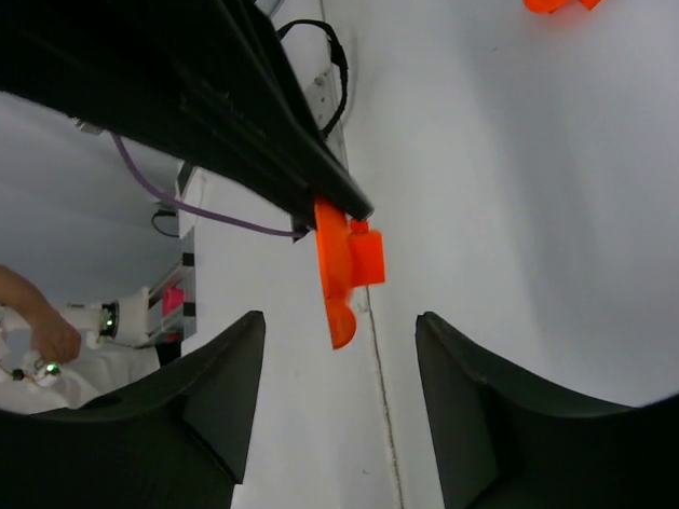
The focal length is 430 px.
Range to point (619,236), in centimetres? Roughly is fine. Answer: It's 27 cm away.
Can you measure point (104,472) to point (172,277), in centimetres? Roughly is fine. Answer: My estimate is 95 cm.
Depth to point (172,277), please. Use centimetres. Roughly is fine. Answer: The depth is 95 cm.
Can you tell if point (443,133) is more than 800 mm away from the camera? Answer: No
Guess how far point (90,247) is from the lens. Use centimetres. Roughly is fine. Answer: Point (90,247) sits about 152 cm away.
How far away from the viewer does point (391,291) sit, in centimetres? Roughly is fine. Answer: Roughly 43 cm.
